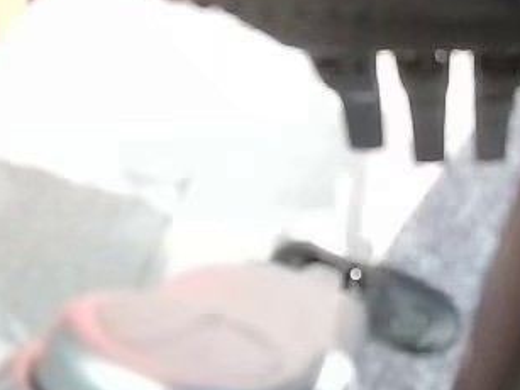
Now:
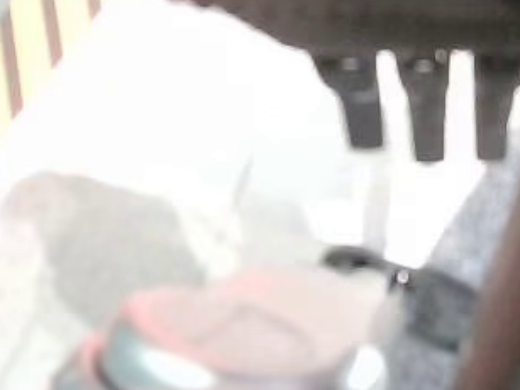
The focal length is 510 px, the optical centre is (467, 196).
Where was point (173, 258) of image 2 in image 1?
[113, 255]
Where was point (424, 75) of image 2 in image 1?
on the gripper
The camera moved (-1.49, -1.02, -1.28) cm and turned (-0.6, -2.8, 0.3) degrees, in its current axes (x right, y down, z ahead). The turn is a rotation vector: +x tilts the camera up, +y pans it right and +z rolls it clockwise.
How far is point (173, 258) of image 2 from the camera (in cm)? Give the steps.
In image 1: (113, 255)
Lens distortion: small
Without the rotation = (113, 255) rotated by (0.6, 2.8, -0.3) degrees = (149, 250)
Disparity in x = 149 - 173 = -24 px
Pixels from centre = 149 - 467 = -318 px
Depth = (focal length * move right - pixels from centre * move ahead) / disparity = (510 * (-1.49) - (-318) * (-1.28)) / (-24) = (-759.9 - 407.04) / (-24) = -1166.94 / (-24) = 48.6 cm
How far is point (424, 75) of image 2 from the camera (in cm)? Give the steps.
In image 1: it moves with the camera, so can't triangulate
Depth by eye: about 12.6 cm
